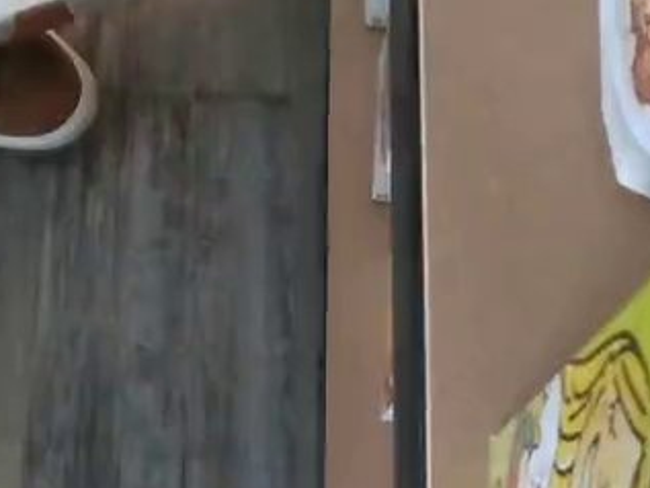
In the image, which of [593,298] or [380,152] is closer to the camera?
[593,298]

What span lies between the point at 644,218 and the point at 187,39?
0.872m

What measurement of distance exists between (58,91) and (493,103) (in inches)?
31.03

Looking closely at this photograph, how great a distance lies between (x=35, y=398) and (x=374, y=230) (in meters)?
0.299

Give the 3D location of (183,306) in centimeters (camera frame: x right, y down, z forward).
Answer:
(-11.7, 5.2, 104.7)

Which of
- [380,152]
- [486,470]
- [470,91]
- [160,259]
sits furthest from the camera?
[160,259]

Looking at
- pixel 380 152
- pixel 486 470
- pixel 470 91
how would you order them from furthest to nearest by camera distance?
pixel 380 152, pixel 470 91, pixel 486 470

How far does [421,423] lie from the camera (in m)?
0.289

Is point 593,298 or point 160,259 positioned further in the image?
point 160,259

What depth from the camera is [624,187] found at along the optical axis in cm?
29.9

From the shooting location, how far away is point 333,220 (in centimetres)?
100.0

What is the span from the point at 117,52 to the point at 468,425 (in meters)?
0.892

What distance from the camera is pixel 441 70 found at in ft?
1.011

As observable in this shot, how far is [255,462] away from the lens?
100.7cm

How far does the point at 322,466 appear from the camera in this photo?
100.2 cm

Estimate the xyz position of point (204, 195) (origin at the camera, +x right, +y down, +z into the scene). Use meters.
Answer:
(-0.103, -0.041, 1.079)

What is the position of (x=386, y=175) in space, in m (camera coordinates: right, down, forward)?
(0.048, -0.054, 0.964)

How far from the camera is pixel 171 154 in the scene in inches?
42.91

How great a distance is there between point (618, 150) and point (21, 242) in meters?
0.829

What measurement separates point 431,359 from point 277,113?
0.838 metres

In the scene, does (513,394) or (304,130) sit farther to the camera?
(304,130)

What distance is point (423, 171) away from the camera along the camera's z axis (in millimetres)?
302

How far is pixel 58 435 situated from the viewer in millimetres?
1007
